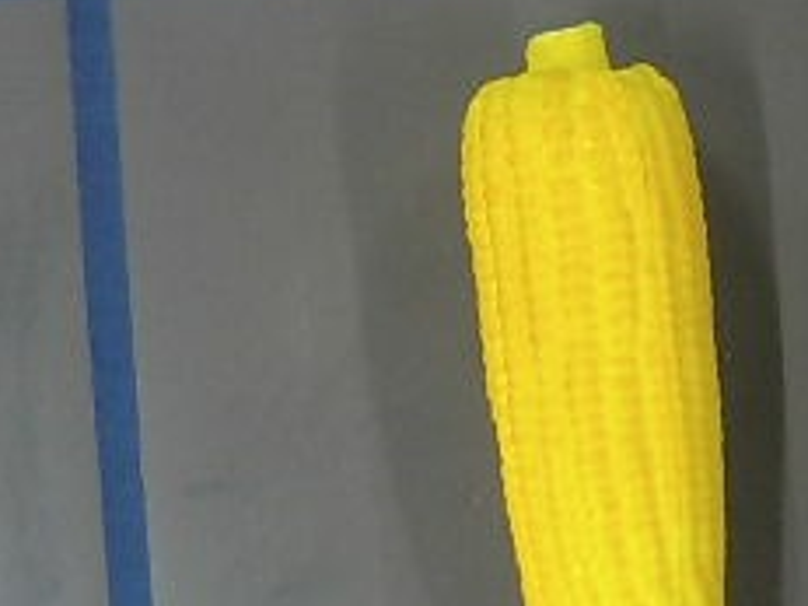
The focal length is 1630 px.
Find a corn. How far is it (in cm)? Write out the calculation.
Position in the image: (585, 225)
Edges: (505, 478), (720, 451)
Size in pixels = √((720 - 505)² + (478 - 451)²) = 217 px
Actual size ≈ 4.6 cm
Depth = focal length · actual size / size in pixels = 1630 · 4.6 / 217 = 34.6 cm
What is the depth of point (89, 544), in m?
0.378
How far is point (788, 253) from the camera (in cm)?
37.6
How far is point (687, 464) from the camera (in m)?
0.341
